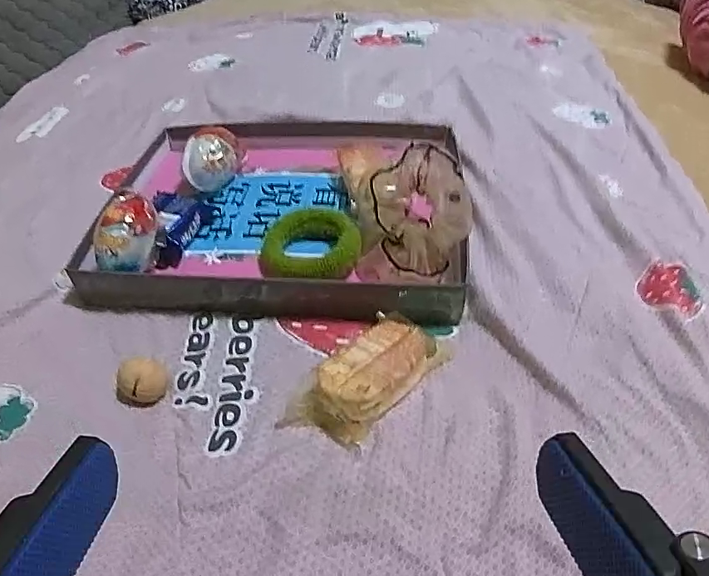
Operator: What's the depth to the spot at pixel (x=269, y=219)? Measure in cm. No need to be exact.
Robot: I'd say 43 centimeters.
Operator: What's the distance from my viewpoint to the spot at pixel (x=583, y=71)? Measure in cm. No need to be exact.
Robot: Its depth is about 67 centimeters.
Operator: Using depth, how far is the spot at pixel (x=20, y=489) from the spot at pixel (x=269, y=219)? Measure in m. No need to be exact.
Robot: They're about 0.29 meters apart.
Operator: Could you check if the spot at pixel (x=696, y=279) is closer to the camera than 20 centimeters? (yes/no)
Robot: No.
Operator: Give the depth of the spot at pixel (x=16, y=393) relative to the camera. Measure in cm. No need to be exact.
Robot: The spot at pixel (x=16, y=393) sits about 30 centimeters away.
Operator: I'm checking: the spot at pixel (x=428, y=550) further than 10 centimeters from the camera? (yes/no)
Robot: Yes.
